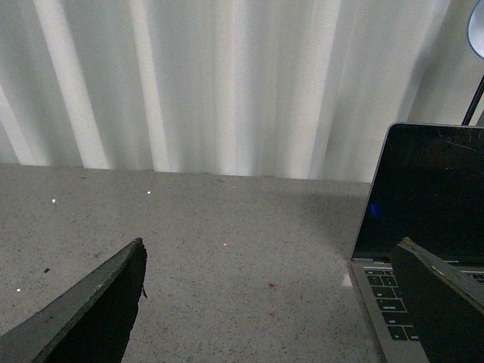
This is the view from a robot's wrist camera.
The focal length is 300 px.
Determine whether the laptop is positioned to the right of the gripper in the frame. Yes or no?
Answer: Yes
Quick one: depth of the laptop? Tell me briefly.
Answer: The laptop appears at a camera distance of 38.0 cm.
